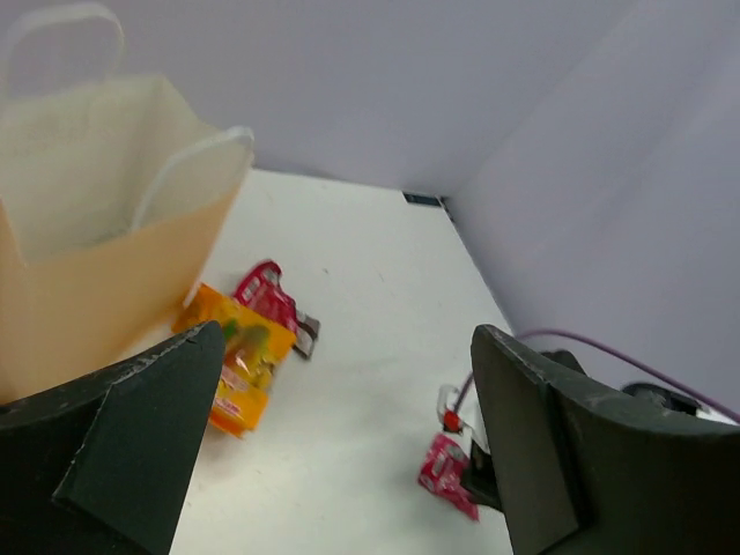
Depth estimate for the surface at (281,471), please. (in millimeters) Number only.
527
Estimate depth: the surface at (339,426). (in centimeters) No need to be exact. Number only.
60
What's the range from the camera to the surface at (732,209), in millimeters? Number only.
682
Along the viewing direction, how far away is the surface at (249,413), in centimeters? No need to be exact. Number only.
48
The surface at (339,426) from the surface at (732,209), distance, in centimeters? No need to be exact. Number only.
67
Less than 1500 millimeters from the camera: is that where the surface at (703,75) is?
Yep.
